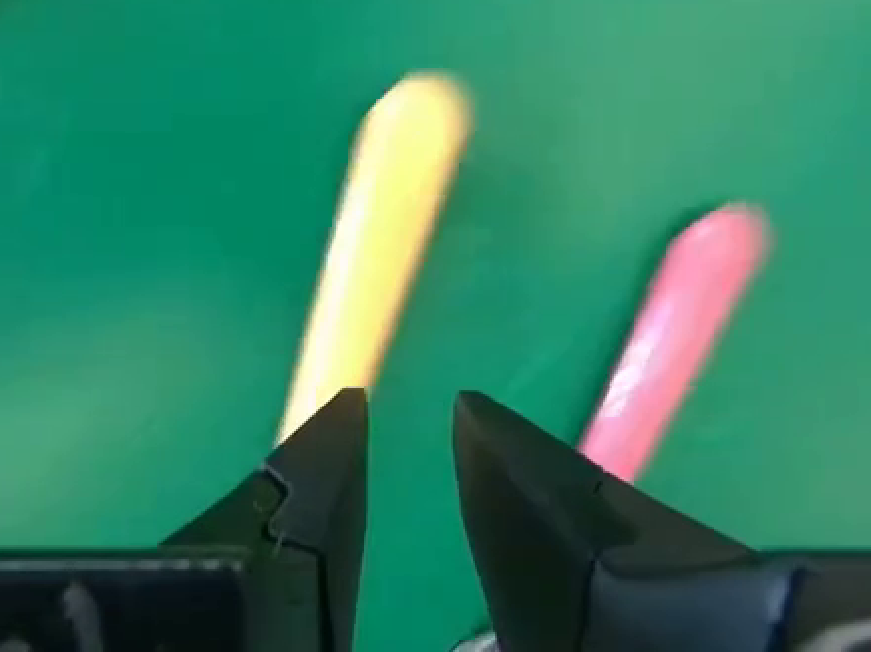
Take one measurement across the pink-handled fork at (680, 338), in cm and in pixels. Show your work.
Real size ≈ 2.4 cm
Edge pixels: (637, 315), (708, 354)
Apparent size = √((708 - 637)² + (354 - 315)²) = 81 px
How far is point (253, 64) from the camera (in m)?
0.151
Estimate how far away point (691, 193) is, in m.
0.171
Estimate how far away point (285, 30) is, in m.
0.150
